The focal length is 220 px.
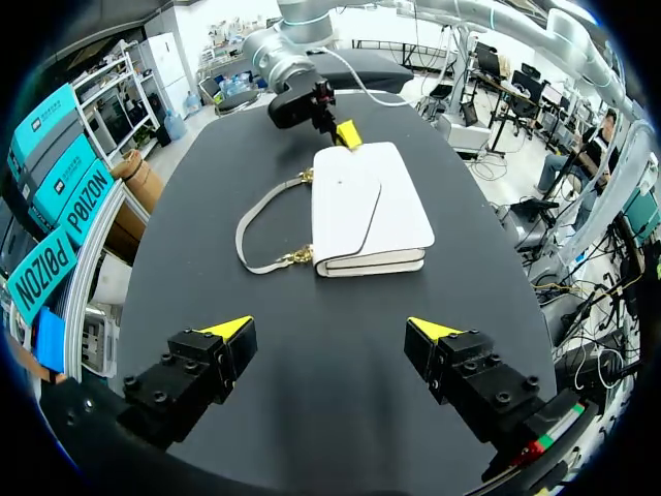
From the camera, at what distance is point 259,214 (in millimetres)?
333

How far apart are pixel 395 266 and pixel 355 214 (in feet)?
0.247

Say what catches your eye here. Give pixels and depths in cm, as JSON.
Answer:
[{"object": "bag", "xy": [368, 207], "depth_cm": 24.8}]

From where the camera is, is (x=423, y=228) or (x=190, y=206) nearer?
(x=423, y=228)

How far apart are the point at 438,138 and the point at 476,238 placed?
285mm

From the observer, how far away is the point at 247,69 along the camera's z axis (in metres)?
3.107

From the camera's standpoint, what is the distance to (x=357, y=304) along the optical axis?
0.246 metres

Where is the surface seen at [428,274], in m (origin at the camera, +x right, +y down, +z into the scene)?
(0.125, 0.036, 0.257)

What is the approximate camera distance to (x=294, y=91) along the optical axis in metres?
0.297

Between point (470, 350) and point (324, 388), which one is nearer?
point (470, 350)

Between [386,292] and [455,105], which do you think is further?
[455,105]

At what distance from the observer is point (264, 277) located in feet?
0.894

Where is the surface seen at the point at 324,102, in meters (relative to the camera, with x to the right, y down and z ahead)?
(-0.009, -0.237, 0.307)

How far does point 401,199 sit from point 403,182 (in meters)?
0.033

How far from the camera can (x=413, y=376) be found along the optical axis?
0.194 metres

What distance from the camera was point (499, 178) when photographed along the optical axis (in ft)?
4.736

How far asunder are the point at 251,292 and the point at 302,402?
5.82 inches

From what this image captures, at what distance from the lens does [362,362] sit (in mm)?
210
